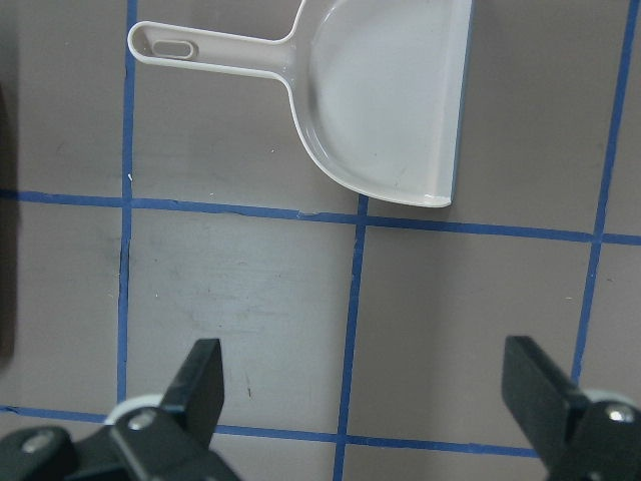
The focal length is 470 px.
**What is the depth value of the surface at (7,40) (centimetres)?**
About 45.8 cm

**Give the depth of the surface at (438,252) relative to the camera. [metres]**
About 0.477 m

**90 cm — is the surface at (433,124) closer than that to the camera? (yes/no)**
Yes

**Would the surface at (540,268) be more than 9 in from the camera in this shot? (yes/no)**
Yes

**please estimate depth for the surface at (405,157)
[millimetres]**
About 463 mm

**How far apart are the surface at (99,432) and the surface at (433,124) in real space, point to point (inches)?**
About 16.4 in

